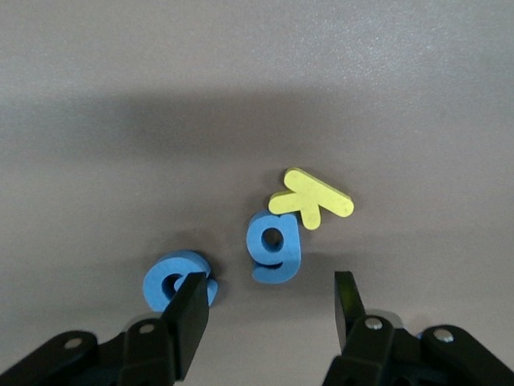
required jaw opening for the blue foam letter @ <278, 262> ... 23 mm
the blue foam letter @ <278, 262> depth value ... 166 mm
